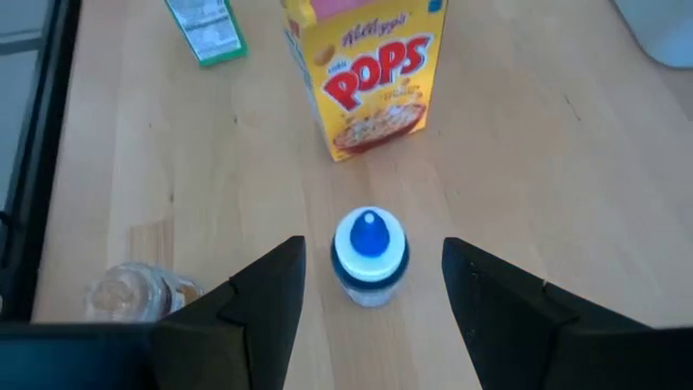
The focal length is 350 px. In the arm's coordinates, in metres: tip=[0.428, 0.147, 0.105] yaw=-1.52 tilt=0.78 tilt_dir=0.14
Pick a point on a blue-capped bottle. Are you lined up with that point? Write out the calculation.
Blue-capped bottle: at (369, 243)
Where the gripper would land if lowered straight down: (379, 268)
Gap right in the picture ≈ -0.004 m
Gap up in the picture ≈ 0.008 m
Picture right, in the arm's axes = (cos(yaw), sin(yaw)) = (cos(-1.52), sin(-1.52)) = (0.051, -0.999)
Picture up, in the arm's axes = (-sin(yaw), cos(yaw)) = (0.999, 0.051)
Move = gap right · picture right + gap up · picture up = -0.004 · (0.051, -0.999) + 0.008 · (0.999, 0.051) = (0.008, 0.004) m
Goal = tip + move = (0.428, 0.147) + (0.008, 0.004) = (0.436, 0.151) m
Length of the move = √(0.008² + 0.004²) = 0.009 m
Lined up (within 0.02 m)? 0.009 < 0.02, so yes
